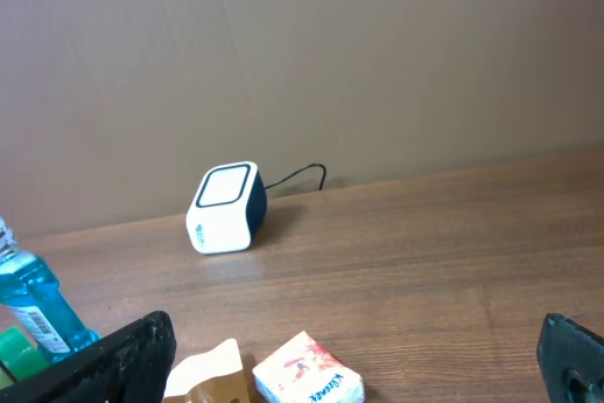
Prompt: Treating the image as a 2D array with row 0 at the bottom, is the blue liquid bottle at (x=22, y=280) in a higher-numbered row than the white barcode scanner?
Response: No

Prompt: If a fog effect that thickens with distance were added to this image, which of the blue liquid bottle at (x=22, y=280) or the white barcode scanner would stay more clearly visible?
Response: The blue liquid bottle

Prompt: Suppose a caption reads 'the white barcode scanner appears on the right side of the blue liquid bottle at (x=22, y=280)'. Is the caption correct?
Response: Yes

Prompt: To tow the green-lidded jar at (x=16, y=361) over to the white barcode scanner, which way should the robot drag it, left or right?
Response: Right

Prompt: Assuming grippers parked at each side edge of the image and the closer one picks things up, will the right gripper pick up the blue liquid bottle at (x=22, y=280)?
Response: No

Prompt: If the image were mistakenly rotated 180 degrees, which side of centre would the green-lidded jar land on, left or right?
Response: Right

